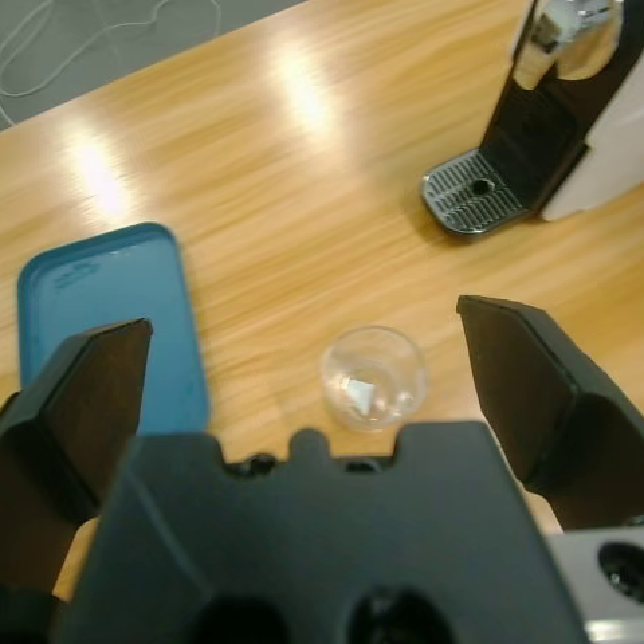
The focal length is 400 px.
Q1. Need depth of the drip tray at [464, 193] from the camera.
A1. 374 mm

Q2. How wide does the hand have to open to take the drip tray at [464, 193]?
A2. 73 mm

